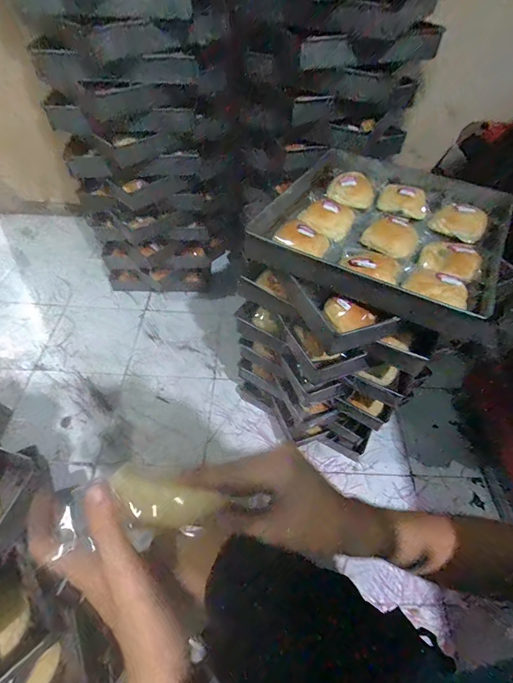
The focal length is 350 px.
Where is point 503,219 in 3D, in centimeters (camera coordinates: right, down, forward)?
(48.4, -23.9, 68.8)

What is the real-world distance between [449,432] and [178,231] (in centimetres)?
108.2

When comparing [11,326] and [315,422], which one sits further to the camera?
[11,326]

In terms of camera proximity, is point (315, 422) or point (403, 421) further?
point (403, 421)

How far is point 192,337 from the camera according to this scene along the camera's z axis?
125.9cm

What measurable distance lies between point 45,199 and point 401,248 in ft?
5.134

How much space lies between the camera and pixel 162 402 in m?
1.097

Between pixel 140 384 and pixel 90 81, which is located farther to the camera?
pixel 140 384

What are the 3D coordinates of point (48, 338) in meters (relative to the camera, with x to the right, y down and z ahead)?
(-0.719, -0.012, 1.213)

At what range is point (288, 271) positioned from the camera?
624 millimetres

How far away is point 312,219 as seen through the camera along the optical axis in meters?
0.685

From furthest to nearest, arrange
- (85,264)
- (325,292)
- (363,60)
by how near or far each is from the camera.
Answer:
(85,264), (363,60), (325,292)

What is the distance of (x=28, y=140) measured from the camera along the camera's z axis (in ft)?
4.515

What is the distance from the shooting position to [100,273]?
4.525ft

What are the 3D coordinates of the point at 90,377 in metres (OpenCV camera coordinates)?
(-0.536, 0.118, 1.134)

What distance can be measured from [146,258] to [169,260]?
8.8 centimetres

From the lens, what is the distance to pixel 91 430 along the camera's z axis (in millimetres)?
1032

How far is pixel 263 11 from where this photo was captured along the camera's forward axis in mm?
766

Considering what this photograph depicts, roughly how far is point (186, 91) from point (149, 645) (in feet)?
3.580

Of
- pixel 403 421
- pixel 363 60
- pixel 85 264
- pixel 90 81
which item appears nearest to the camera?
pixel 363 60

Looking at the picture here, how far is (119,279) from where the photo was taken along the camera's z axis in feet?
4.492

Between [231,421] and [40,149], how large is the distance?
4.346 ft

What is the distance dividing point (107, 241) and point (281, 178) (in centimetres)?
62.4
